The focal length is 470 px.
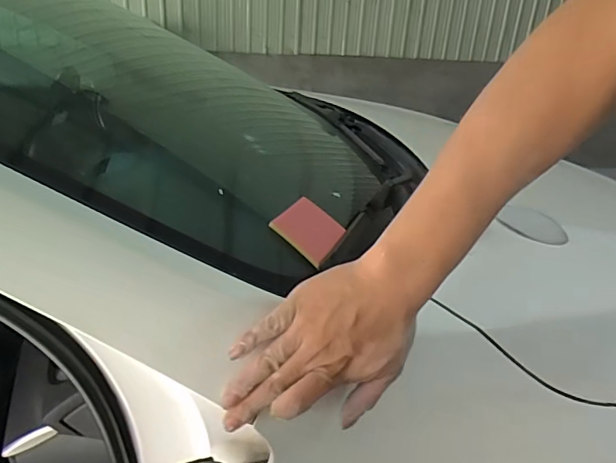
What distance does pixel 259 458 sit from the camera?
1.411ft

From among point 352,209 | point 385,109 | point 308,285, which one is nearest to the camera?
point 308,285

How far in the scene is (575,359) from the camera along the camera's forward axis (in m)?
0.518

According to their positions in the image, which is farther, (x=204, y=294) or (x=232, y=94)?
(x=232, y=94)

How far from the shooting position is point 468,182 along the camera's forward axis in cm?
34.7

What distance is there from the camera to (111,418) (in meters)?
0.428

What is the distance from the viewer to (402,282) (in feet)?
1.214

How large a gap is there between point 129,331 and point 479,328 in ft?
1.117

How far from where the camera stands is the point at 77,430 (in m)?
0.488

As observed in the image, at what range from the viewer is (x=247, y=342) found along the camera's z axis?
38.0cm

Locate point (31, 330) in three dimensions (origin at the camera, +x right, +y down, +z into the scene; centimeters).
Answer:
(-22.5, 8.1, 38.6)

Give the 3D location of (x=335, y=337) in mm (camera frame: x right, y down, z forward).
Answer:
(22, 83, 373)

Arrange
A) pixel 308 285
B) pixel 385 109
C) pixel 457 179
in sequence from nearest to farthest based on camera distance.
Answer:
pixel 457 179 → pixel 308 285 → pixel 385 109

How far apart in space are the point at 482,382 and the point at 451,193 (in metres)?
0.217

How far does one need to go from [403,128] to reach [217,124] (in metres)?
0.828

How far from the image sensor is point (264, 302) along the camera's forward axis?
0.405 meters

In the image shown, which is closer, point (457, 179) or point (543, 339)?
point (457, 179)

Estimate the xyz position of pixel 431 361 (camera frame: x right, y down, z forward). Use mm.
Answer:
(118, 124, 451)

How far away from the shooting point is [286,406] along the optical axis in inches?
14.42

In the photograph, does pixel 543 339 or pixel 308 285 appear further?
pixel 543 339

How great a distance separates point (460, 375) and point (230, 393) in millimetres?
224

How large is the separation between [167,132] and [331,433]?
2.219 ft

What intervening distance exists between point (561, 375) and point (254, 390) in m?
0.337
